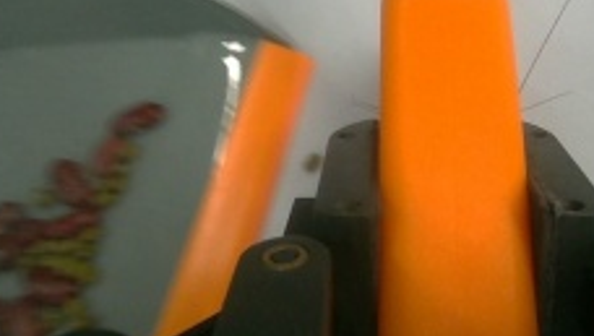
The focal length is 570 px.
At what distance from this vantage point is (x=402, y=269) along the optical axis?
8.0 cm

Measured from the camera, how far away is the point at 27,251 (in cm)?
17.3

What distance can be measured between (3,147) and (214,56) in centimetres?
6.7

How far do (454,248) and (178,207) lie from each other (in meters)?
0.108

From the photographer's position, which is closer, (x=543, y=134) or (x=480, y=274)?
(x=480, y=274)

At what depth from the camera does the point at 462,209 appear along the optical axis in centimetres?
8.1

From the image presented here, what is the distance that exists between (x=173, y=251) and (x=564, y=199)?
119mm

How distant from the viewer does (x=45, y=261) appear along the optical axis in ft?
0.562

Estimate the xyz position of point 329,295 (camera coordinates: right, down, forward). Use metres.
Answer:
(0.004, 0.015, 0.066)

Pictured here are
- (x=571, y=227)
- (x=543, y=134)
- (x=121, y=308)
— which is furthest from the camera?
(x=121, y=308)

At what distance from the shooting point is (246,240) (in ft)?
0.540

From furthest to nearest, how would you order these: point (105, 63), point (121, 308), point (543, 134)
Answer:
point (105, 63) → point (121, 308) → point (543, 134)

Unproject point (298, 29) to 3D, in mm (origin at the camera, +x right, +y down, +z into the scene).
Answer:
(1, -45, 185)

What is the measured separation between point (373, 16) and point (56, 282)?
0.122m

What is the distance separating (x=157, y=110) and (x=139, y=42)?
26 mm

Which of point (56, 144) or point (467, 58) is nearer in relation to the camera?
point (467, 58)

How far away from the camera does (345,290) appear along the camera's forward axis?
80 mm

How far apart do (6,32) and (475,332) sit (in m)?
0.181

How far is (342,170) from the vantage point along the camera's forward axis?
0.089 m

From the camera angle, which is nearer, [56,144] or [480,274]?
[480,274]

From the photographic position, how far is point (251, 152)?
172 millimetres

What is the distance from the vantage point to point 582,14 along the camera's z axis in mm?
176

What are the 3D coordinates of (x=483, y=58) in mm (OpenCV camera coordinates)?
(31, -18, 89)
